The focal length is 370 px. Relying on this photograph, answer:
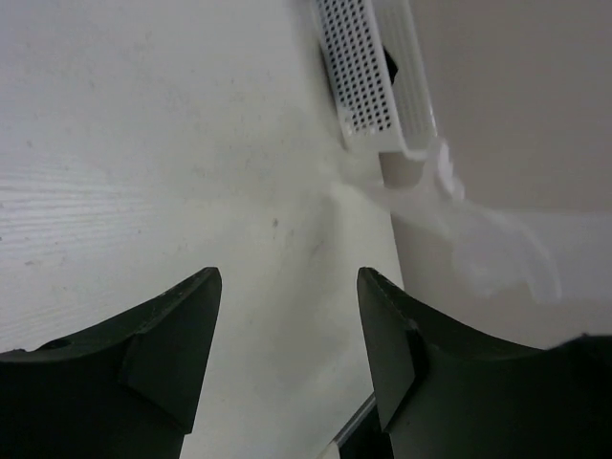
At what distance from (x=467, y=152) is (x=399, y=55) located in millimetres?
223

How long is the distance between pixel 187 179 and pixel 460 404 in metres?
0.29

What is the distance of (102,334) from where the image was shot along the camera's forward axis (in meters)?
0.08

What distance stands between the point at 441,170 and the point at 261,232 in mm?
464

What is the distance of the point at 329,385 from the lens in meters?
0.45

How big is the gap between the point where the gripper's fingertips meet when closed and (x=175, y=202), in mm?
181

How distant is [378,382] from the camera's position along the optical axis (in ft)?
0.37

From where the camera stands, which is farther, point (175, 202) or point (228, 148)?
point (228, 148)

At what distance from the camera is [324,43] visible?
1.854 ft

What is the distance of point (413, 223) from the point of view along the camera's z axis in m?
0.76

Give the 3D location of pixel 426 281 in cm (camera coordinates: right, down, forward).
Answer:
(26.1, 9.5, 75.9)

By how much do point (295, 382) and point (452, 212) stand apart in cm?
47.7

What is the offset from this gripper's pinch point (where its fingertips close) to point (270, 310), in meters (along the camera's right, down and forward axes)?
(-0.024, 0.059, 0.227)

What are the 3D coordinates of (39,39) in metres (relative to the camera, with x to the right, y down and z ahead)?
(-0.161, -0.121, 0.230)

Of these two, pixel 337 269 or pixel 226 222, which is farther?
pixel 337 269

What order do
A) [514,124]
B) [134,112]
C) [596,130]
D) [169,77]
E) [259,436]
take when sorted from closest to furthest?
[134,112], [169,77], [259,436], [596,130], [514,124]

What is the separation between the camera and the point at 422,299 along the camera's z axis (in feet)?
2.52

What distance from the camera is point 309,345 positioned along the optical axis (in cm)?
42.4

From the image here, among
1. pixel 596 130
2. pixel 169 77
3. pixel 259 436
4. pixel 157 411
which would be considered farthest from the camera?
pixel 596 130

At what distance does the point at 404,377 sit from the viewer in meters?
0.08

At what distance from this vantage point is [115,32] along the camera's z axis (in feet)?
0.90

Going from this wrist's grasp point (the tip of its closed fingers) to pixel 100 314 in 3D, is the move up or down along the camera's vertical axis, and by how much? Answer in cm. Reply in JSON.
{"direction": "down", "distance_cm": 3.4}

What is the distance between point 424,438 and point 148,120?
0.29 m

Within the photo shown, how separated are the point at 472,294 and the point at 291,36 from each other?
0.56m

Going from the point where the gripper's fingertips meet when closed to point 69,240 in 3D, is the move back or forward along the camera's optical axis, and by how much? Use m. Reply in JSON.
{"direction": "forward", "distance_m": 0.078}

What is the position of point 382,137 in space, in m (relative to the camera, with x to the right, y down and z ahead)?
(0.122, -0.144, 0.547)

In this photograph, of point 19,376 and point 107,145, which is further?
point 107,145
